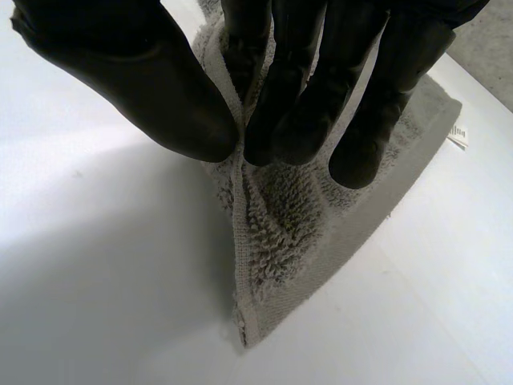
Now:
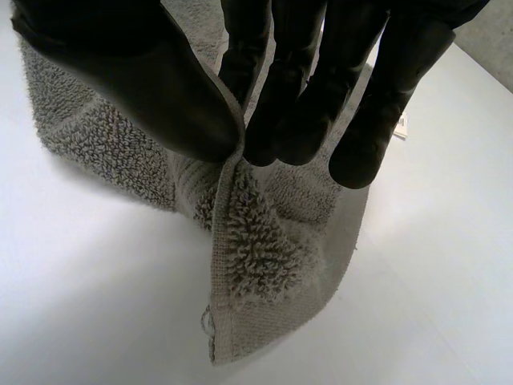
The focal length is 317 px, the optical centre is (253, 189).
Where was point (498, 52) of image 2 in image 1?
[467, 43]
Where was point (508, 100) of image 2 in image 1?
[480, 91]
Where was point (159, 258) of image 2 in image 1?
[72, 261]
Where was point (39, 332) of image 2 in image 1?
out of view
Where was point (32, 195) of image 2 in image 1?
out of view
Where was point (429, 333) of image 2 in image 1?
[445, 346]
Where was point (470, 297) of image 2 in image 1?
[482, 297]
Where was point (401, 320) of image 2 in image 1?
[411, 332]
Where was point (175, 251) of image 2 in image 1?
[99, 250]
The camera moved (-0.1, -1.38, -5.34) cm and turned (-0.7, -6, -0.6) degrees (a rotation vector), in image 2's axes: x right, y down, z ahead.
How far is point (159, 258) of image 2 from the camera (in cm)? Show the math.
Match in image 1: (72, 261)
Lens distortion: small
With the camera's turn undone = (72, 261) rotated by (0.7, 6, 0.6) degrees = (113, 252)
Disparity in x = 113 - 159 = -46 px
Pixels from centre = 113 - 253 = -140 px
Depth = (focal length · move right - pixels from centre · move ahead) / disparity = (317 · (-0.1) - (-140) · (-5.34)) / (-46) = (-31.7 - 747.6) / (-46) = -779.3 / (-46) = 16.9 cm
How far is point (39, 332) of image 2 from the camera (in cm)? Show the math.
Match in image 1: out of view, so can't triangulate
Depth by eye ≈ 13.9 cm
